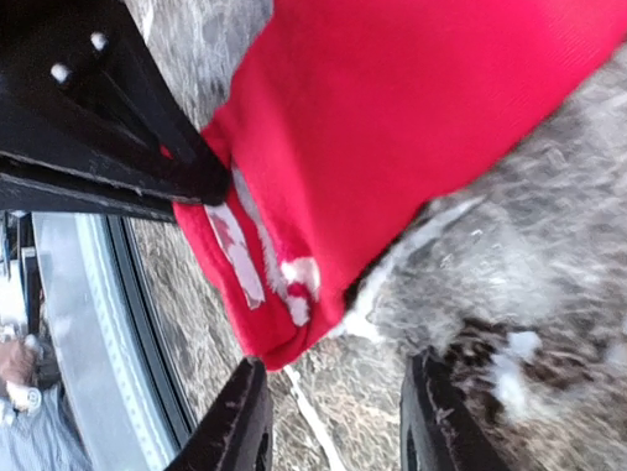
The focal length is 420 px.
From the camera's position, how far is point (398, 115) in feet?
0.29

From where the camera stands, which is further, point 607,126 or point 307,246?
point 307,246

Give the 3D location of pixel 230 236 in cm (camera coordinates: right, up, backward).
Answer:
(-2.5, 0.0, -12.8)

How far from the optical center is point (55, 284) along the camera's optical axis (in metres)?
0.49

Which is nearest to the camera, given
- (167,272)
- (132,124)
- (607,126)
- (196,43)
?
(607,126)

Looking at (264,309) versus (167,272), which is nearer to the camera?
(264,309)

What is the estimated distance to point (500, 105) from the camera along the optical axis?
7.4 cm

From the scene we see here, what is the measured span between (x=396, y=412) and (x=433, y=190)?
59 mm

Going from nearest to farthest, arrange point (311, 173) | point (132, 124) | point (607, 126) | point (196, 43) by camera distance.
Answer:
point (607, 126) → point (311, 173) → point (132, 124) → point (196, 43)

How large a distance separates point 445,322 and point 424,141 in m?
0.04

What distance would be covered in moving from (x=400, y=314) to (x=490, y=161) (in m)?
0.04

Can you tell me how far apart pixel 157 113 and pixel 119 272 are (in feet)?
0.57

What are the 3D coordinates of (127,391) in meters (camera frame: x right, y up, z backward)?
(-0.136, -0.113, -0.276)

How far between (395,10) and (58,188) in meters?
0.10

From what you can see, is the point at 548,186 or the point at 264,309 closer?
the point at 548,186

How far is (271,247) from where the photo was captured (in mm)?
125

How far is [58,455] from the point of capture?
0.81 meters

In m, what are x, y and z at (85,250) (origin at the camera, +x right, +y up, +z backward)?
(-0.189, -0.013, -0.318)

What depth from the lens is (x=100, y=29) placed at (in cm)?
10.7

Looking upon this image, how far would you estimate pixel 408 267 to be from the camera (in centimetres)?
9.7

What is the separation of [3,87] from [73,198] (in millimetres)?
41

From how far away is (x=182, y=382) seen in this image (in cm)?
20.4

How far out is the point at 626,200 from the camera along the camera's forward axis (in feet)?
0.20
